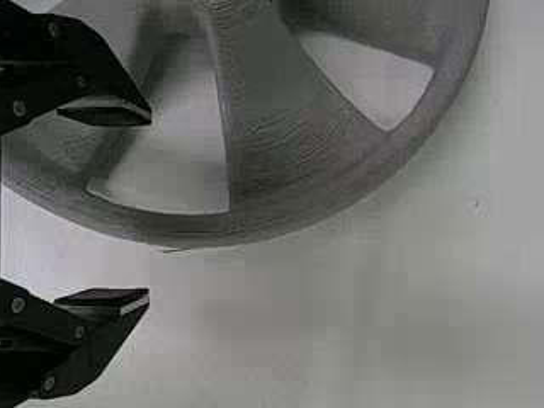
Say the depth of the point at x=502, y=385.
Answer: 20.1 centimetres
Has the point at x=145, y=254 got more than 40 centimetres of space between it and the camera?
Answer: no
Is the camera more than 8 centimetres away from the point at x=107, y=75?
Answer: yes
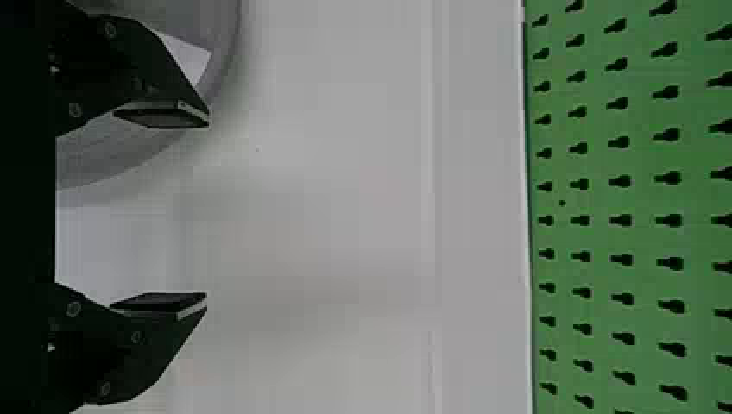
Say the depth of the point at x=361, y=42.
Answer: 40.3 centimetres
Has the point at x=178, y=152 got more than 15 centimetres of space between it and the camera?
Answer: yes
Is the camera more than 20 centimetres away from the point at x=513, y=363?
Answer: yes
